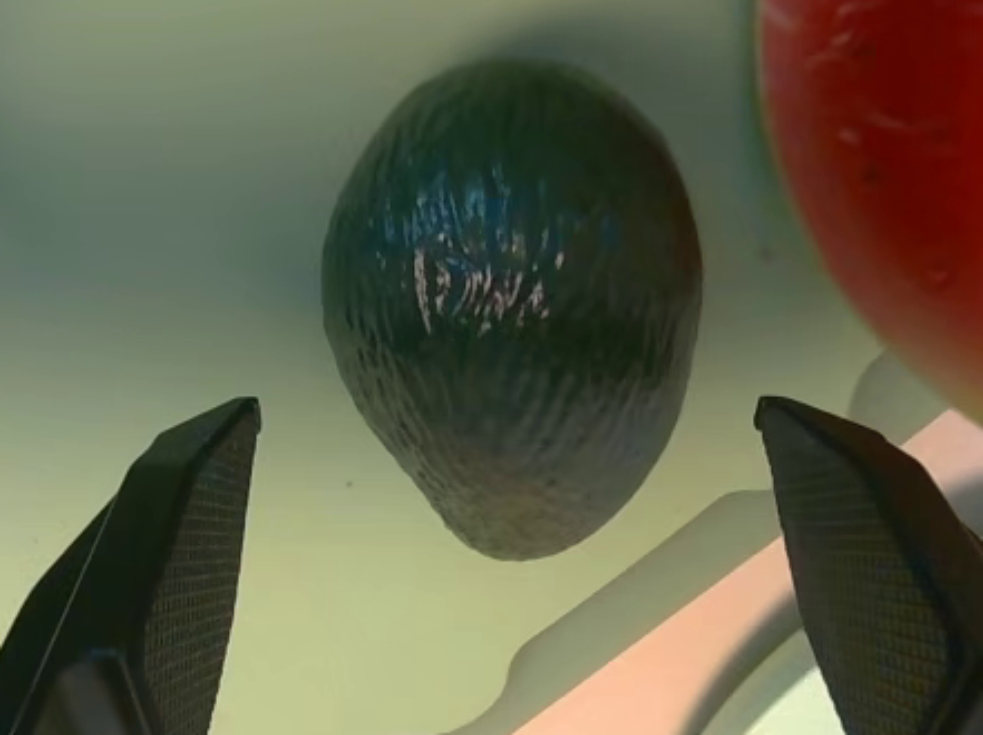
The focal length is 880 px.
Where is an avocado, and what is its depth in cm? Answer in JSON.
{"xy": [509, 275], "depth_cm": 12.5}
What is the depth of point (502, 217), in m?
0.124
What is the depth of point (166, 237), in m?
0.150
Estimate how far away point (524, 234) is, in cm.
12.4
